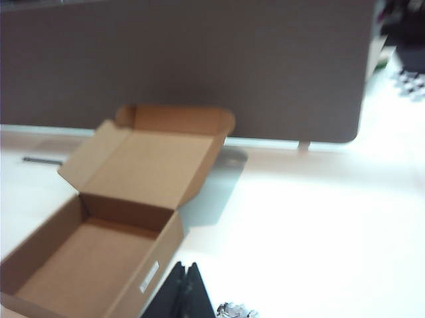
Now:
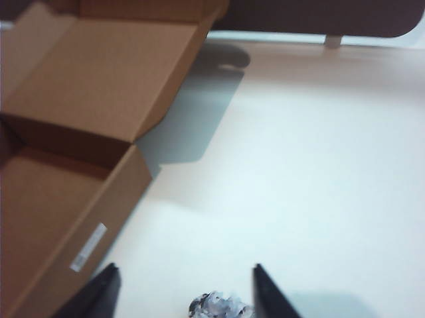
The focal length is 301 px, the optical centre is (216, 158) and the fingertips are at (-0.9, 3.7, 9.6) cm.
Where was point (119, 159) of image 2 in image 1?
[166, 220]
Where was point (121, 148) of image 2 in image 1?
[166, 215]
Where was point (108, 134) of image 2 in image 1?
[159, 204]
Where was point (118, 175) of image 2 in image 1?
[168, 229]
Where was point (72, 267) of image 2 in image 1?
[140, 288]
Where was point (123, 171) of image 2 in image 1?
[170, 227]
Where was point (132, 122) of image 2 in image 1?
[174, 197]
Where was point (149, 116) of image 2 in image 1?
[186, 193]
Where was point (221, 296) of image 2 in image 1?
[236, 303]
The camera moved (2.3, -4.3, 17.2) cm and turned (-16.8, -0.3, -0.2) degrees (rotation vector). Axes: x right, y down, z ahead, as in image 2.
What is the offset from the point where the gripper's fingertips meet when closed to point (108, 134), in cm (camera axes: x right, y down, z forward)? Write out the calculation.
In image 1: (159, 204)
Lens distortion: small
With the camera's turn undone = (159, 204) rotated by (16.8, 0.3, 0.2) degrees = (161, 115)
Parallax in x = 161 - 108 = 53 px
Pixels from centre = 161 - 216 = -55 px
Depth = (focal length × move right - pixels from centre × move ahead) / parallax = (301 × 2.3 - (-55) × 17.2) / 53 = (692.3 - (-946)) / 53 = 1638.3 / 53 = 30.9 cm
Right of the camera = (x - centre x) × depth / focal length = (108 - 216) × 30.9 / 301 = -11.1 cm
Down from the camera = (y - centre y) × depth / focal length = (134 - 158) × 30.9 / 301 = -2.5 cm
From the fingertips = (right, down, depth) - fingertips = (-11.1, -2.5, 30.9) - (-0.9, 3.7, 9.6) = (-10.2, -6.2, 21.3) cm
Between the fingers? no
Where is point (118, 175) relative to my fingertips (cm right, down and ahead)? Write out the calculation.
In image 1: (168, 229)
Lens distortion: small
With the camera's turn undone = (168, 229) rotated by (16.8, 0.3, 0.2) degrees = (171, 139)
Parallax in x = 171 - 118 = 53 px
Pixels from centre = 171 - 216 = -45 px
Depth = (focal length × move right - pixels from centre × move ahead) / parallax = (301 × 2.3 - (-45) × 17.2) / 53 = (692.3 - (-774)) / 53 = 1466.3 / 53 = 27.7 cm
Right of the camera = (x - centre x) × depth / focal length = (118 - 216) × 27.7 / 301 = -9.0 cm
Down from the camera = (y - centre y) × depth / focal length = (175 - 158) × 27.7 / 301 = 1.6 cm
From the fingertips = (right, down, depth) - fingertips = (-9.0, 1.6, 27.7) - (-0.9, 3.7, 9.6) = (-8.1, -2.1, 18.1) cm
Between the fingers? no
